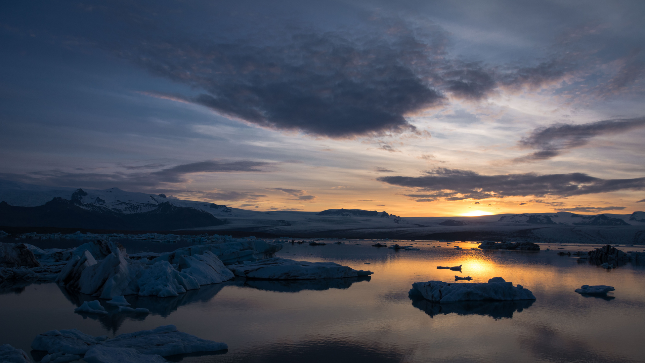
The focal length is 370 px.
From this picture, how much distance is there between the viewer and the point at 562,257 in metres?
34.4

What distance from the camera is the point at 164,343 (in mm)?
7711

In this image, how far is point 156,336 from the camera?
8070 millimetres

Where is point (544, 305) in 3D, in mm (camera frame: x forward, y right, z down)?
(13117, 7803, 4372)

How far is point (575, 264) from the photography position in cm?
2794

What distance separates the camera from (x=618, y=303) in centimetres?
1387

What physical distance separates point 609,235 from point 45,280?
78.2 m

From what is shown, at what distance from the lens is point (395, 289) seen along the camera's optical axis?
15828 millimetres

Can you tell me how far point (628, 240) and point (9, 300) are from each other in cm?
7794

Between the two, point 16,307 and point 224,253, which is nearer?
point 16,307

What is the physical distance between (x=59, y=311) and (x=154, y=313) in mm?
2885

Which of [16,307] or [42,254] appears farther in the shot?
[42,254]

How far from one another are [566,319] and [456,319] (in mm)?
3395

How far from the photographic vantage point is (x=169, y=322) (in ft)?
33.0

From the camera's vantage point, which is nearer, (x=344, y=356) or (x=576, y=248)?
(x=344, y=356)

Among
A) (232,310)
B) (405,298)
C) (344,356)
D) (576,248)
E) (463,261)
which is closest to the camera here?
(344,356)

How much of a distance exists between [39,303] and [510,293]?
16463 mm

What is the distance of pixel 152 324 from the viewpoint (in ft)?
32.1

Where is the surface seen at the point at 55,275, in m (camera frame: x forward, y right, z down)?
(17.66, -12.65, 4.45)

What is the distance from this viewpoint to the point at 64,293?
1424 centimetres

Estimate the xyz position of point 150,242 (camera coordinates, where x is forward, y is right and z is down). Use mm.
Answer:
(52906, -24409, 8661)

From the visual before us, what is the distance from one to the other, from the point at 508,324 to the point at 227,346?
25.2 feet

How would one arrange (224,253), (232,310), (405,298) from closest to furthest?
(232,310) → (405,298) → (224,253)
